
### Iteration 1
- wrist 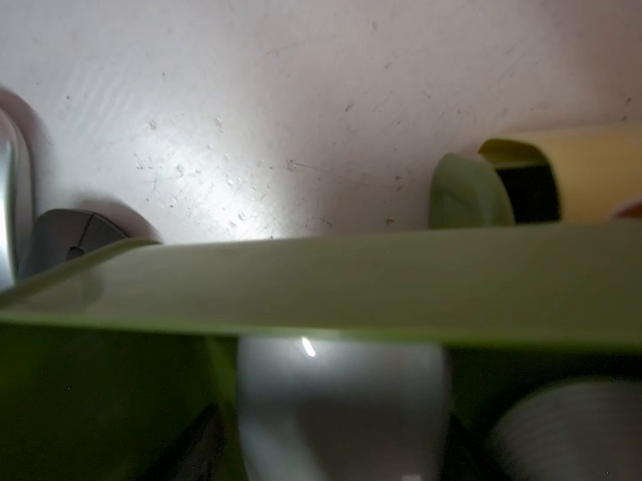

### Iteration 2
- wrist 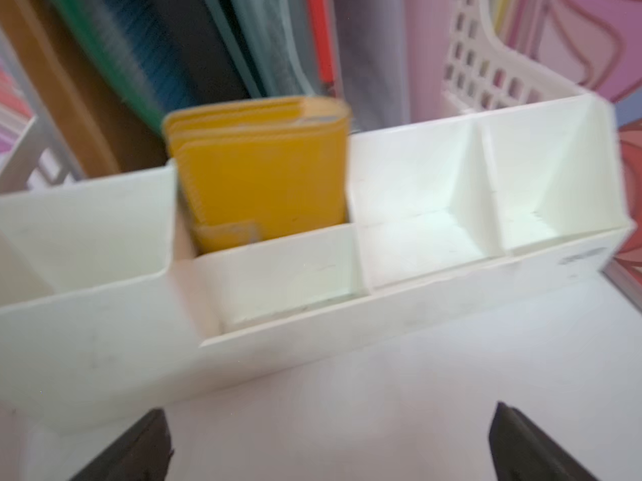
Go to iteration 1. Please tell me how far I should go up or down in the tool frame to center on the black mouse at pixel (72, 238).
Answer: 28 millimeters up
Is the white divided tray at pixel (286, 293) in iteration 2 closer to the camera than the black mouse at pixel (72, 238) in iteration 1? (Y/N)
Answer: N
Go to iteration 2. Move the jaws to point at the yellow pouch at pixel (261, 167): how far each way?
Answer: 32 millimeters to the left; 48 millimeters up
